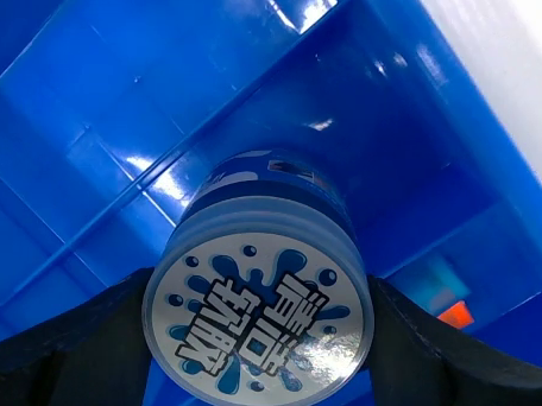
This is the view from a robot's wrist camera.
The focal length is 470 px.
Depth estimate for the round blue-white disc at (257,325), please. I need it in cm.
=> 12.5cm
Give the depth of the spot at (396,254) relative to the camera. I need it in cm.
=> 17.6cm
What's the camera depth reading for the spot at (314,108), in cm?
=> 21.0cm
